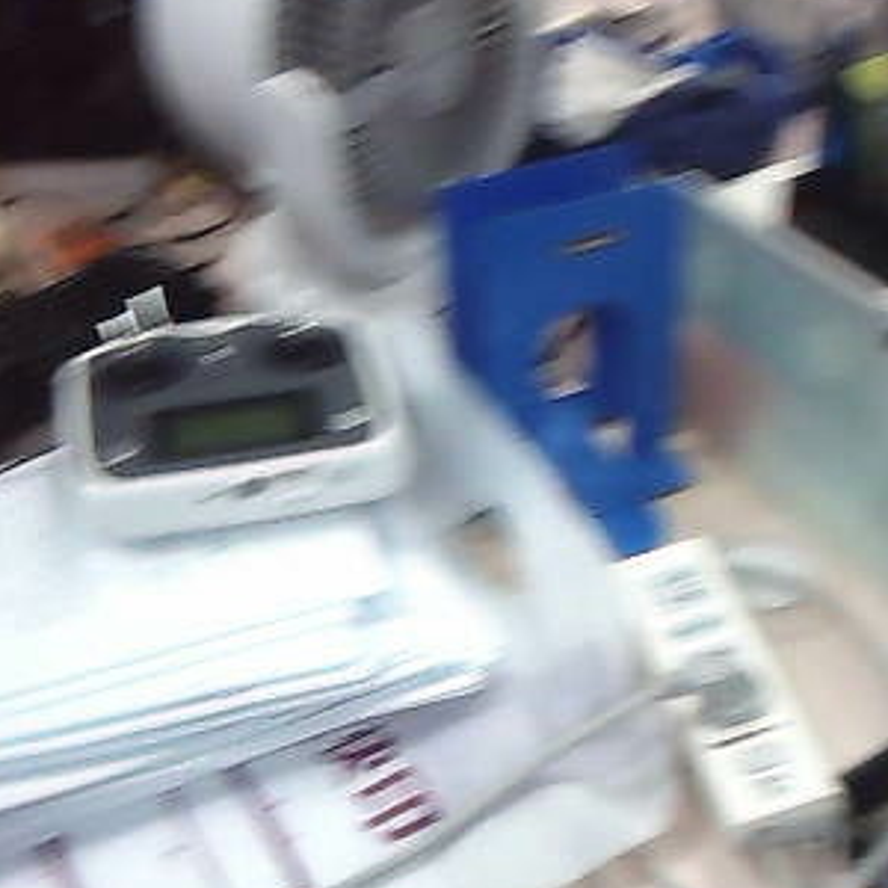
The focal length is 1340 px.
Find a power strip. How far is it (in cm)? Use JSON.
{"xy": [768, 782], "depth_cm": 65.4}
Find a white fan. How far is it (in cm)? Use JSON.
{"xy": [353, 66], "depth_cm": 77.8}
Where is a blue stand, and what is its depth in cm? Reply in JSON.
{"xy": [557, 241], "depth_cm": 73.6}
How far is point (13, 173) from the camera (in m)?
1.005
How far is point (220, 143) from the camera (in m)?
0.861
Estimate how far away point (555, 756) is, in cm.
65.6
